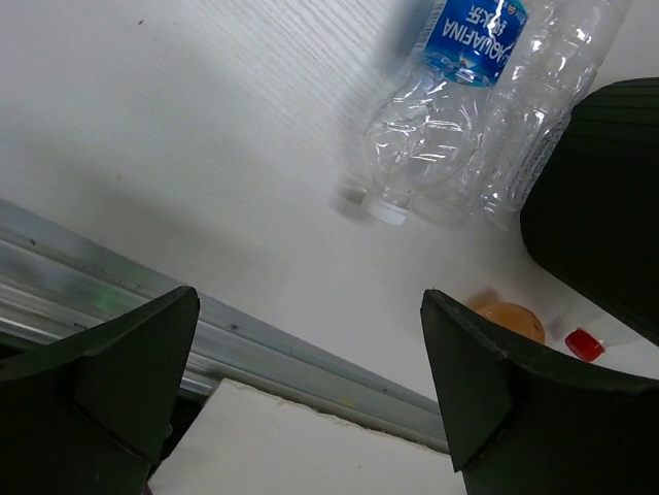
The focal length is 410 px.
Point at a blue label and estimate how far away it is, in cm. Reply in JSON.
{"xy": [475, 36], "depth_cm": 22.0}
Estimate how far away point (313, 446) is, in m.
0.389
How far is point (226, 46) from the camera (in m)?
0.236
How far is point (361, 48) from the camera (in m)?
0.260
